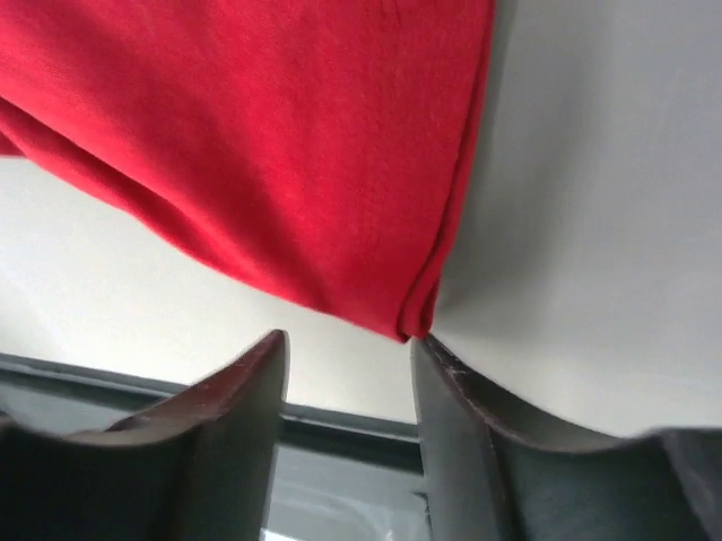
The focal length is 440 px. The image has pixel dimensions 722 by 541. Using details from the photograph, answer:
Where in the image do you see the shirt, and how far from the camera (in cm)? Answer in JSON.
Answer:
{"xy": [283, 148], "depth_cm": 12.1}

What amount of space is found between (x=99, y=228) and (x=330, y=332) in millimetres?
111

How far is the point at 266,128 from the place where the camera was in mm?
120

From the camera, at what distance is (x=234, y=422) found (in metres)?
0.080

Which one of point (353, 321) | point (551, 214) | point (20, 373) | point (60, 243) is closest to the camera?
point (551, 214)

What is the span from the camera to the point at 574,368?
0.476 feet

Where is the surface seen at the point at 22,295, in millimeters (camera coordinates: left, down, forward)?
(199, 15, 257)

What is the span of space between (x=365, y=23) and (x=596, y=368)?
0.123m

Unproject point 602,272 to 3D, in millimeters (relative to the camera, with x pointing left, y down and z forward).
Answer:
(-67, 1, 122)

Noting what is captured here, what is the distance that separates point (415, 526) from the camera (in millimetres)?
248

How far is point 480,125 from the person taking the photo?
11.0 cm

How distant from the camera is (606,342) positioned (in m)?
0.135

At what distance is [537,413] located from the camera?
3.14 inches

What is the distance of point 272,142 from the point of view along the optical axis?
121 mm

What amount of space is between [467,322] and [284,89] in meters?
0.092

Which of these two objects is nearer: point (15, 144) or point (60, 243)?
point (15, 144)

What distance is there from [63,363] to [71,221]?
0.152 m

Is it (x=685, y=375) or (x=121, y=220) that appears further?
(x=121, y=220)
